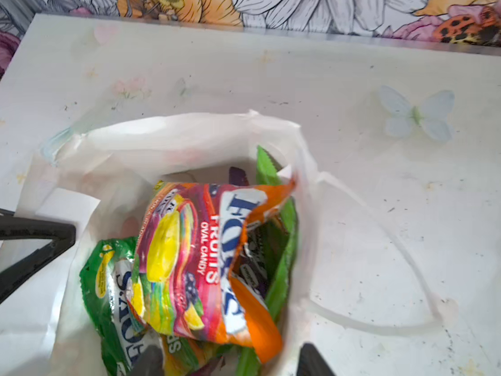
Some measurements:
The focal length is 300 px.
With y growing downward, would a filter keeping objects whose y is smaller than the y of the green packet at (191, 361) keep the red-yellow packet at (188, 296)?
Yes

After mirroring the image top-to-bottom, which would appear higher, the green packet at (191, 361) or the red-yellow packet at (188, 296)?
The green packet

